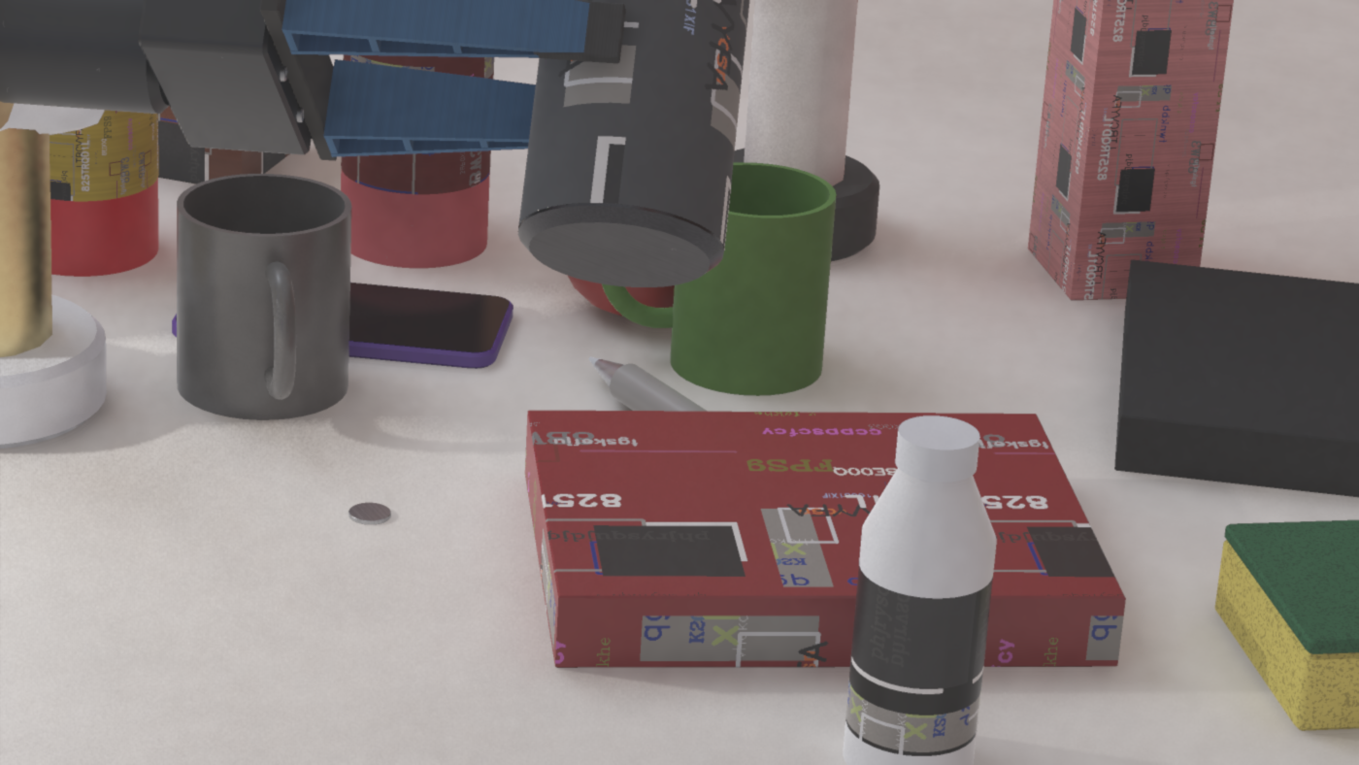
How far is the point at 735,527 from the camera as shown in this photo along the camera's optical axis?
56.53 inches

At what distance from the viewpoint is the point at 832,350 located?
66.70 inches

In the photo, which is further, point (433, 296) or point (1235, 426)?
point (433, 296)

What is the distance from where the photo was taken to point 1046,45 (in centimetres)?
215.5

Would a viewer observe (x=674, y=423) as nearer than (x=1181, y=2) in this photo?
Yes

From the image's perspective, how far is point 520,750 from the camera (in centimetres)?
132.3

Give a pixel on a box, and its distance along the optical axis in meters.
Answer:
[782, 538], 1.429 meters

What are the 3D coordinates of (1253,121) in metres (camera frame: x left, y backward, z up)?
(-0.337, -2.044, 0.153)

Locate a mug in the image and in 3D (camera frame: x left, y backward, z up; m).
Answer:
(263,296), at (0.186, -1.559, 0.038)

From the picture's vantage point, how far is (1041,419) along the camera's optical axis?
163.3 centimetres

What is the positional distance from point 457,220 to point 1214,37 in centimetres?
39.0

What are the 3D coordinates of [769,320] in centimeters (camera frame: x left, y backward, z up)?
(-4.2, -162.5, 2.9)

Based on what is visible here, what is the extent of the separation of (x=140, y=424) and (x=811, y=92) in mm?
407

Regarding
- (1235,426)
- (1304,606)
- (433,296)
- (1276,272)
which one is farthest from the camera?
(1276,272)

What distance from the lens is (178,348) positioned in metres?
1.599

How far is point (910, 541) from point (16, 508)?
424mm

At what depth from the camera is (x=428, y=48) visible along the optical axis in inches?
43.12

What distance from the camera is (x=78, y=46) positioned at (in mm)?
1120

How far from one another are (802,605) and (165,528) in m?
0.284
